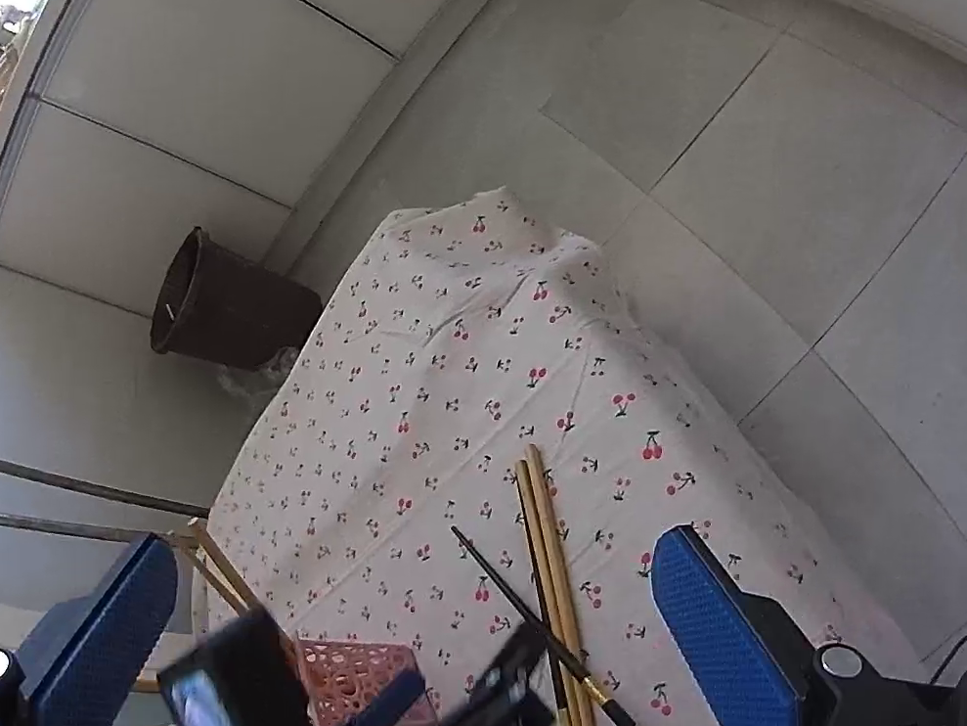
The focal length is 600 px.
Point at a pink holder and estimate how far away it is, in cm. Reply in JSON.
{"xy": [354, 670], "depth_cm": 37.6}
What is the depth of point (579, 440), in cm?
36.5
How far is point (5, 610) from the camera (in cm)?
57.0
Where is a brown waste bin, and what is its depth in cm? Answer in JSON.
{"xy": [222, 312], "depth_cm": 109.4}
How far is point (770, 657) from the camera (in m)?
0.069
